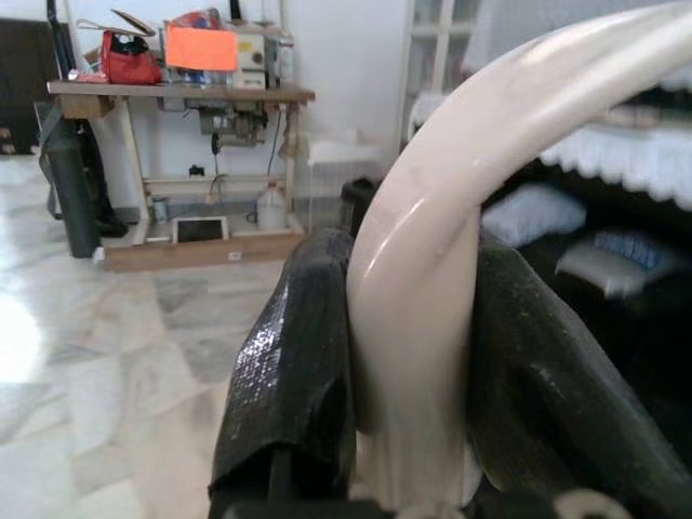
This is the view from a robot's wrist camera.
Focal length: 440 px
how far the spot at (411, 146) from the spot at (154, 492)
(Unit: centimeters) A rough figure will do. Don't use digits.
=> one hundred twelve centimetres
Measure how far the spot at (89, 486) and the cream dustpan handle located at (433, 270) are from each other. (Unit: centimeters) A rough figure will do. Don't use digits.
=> one hundred eighteen centimetres
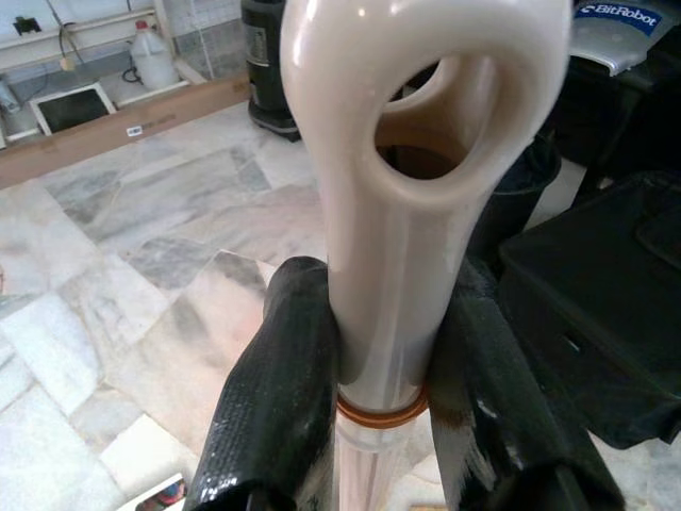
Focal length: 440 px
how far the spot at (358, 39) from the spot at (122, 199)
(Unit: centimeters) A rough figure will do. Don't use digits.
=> one hundred forty-five centimetres
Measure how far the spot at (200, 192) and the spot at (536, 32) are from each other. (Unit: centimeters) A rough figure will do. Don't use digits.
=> one hundred thirty-six centimetres
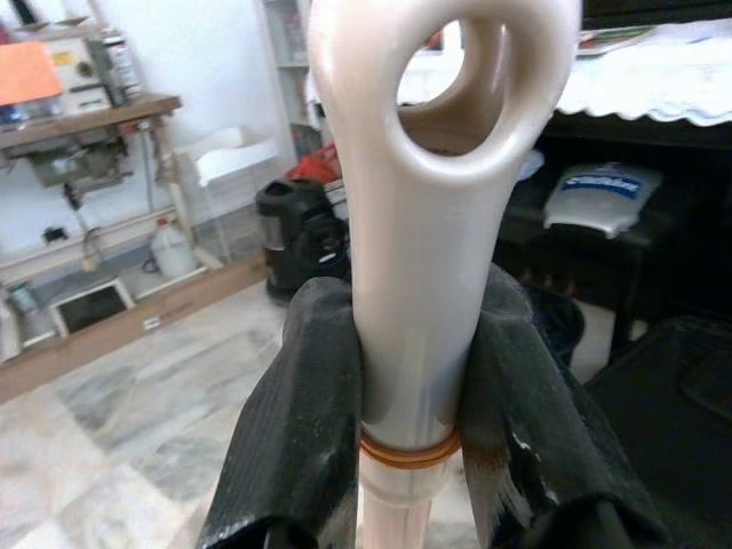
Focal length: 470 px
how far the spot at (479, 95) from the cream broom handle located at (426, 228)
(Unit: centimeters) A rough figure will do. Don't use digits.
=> two centimetres
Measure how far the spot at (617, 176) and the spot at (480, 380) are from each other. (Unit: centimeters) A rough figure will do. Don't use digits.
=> one hundred five centimetres
